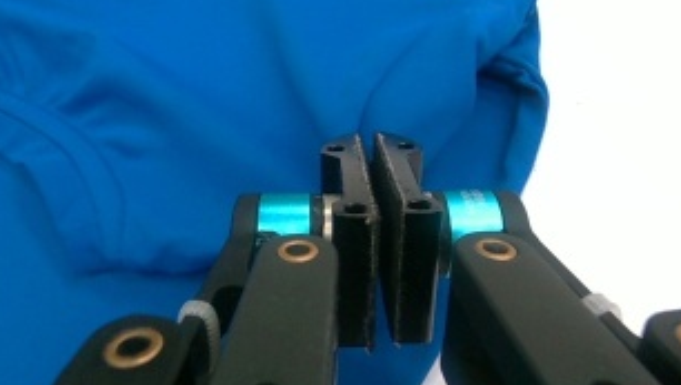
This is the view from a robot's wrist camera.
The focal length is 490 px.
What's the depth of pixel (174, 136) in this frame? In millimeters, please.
161 millimetres
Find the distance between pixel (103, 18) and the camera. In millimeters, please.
186 millimetres
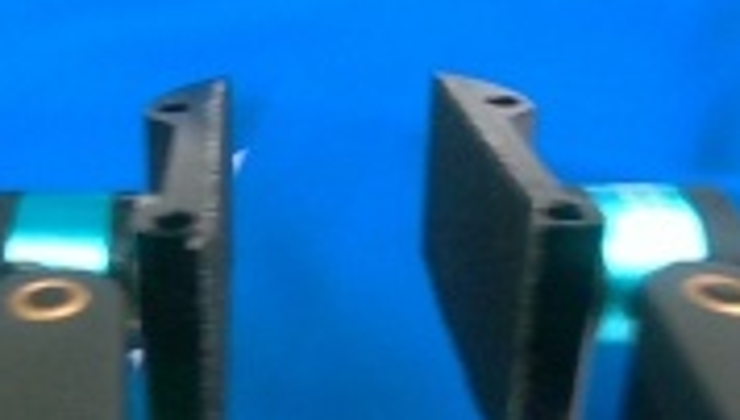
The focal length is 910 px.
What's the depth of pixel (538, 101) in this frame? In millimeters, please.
167 millimetres
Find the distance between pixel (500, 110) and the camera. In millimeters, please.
102 millimetres
